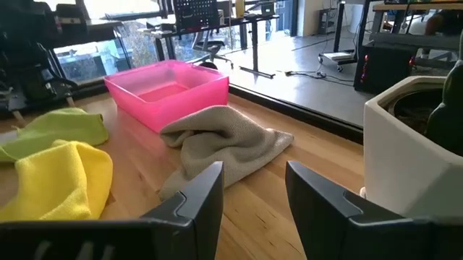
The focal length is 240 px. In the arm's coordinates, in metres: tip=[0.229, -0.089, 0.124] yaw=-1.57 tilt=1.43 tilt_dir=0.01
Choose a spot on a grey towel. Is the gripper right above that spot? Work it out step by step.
Grey towel: pixel (224, 141)
Spot straight below the gripper: below the picture
Gap right in the picture ≈ -0.034 m
Gap up in the picture ≈ 0.196 m
Picture right, in the arm's axes = (cos(yaw), sin(yaw)) = (cos(-1.57), sin(-1.57)) = (0.001, -1.000)
Picture up, in the arm's axes = (-sin(yaw), cos(yaw)) = (1.000, 0.001)
Move = gap right × picture right + gap up × picture up = -0.034 × (0.001, -1.000) + 0.196 × (1.000, 0.001) = (0.196, 0.034) m
Target = tip + move = (0.229, -0.089) + (0.196, 0.034) = (0.425, -0.055) m
Distance to move = √(0.196² + 0.034²) = 0.199 m
Lined up (within 0.02 m)? 0.199 ≥ 0.02, so no
